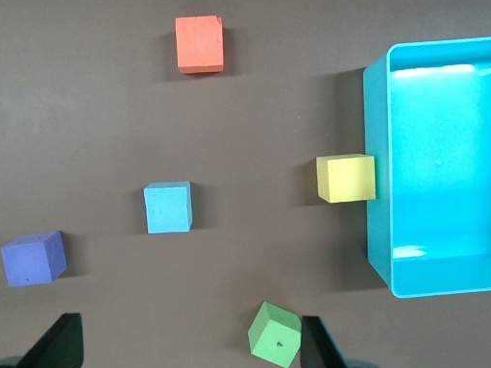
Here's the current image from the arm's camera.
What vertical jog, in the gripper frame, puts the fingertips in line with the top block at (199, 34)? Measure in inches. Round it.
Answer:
Up: 9 inches
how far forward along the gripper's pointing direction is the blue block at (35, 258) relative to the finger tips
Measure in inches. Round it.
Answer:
Roughly 14 inches
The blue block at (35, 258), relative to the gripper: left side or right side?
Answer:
Left
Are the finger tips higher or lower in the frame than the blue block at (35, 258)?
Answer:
Lower
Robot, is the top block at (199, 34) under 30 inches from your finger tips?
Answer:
Yes
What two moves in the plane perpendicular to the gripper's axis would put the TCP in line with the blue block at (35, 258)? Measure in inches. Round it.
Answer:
Left: 10 inches; down: 3 inches
